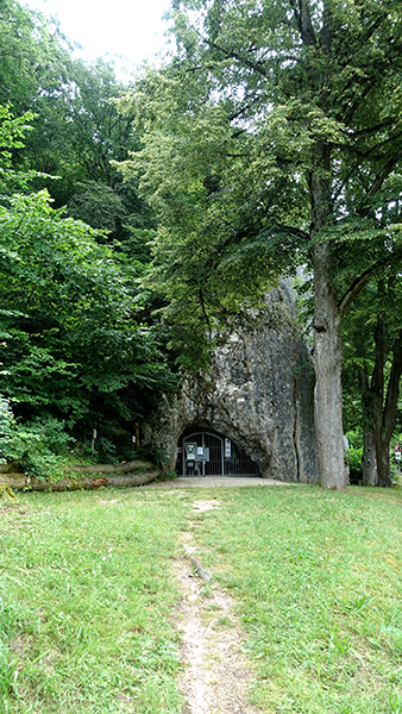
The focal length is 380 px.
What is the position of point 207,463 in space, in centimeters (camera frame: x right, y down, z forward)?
(29, 472, 1684)

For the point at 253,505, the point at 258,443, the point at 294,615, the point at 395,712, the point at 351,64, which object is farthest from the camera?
the point at 258,443

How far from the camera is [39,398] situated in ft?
24.5

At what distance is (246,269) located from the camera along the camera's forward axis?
32.9ft

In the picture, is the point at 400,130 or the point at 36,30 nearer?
the point at 400,130

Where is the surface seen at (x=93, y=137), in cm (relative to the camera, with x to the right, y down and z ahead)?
(-525, -1069, 1852)

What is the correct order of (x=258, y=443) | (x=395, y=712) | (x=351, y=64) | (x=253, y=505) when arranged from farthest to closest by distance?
1. (x=258, y=443)
2. (x=351, y=64)
3. (x=253, y=505)
4. (x=395, y=712)

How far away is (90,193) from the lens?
14227 mm

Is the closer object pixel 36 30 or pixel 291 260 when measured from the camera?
pixel 291 260

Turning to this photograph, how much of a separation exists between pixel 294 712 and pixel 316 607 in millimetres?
1029

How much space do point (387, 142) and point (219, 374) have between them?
9362 mm

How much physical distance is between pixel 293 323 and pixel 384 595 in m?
15.2

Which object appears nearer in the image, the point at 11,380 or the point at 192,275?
the point at 11,380

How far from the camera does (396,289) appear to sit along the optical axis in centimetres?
1155

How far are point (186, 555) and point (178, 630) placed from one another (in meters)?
1.38

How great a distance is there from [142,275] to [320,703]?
39.2 ft

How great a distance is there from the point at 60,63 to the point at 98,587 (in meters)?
21.4

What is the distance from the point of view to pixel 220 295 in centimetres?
1070

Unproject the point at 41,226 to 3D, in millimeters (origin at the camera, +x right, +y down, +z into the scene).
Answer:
(-3174, -2584, 7539)

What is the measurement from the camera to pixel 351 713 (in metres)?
2.11

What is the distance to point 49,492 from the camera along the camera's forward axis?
6.93 metres

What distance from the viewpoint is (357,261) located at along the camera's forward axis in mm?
8375

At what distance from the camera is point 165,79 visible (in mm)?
8039
